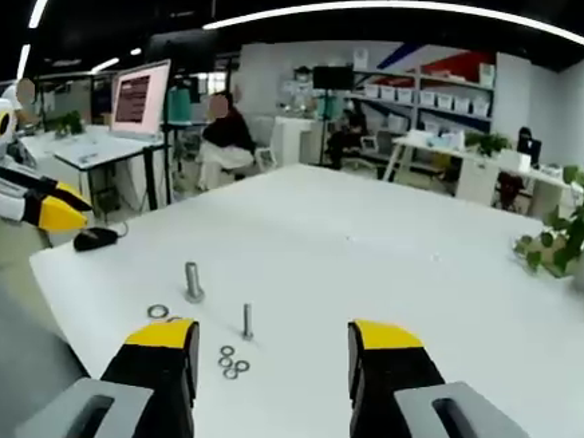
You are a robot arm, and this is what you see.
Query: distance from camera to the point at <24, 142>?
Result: 194.7 centimetres
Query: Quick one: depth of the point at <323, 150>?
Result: 401.9 centimetres
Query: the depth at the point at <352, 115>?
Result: 436.9 centimetres
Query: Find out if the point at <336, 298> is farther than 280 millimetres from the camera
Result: Yes
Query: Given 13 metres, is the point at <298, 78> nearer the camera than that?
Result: Yes
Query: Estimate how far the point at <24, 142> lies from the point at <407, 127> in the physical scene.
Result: 574.0 centimetres
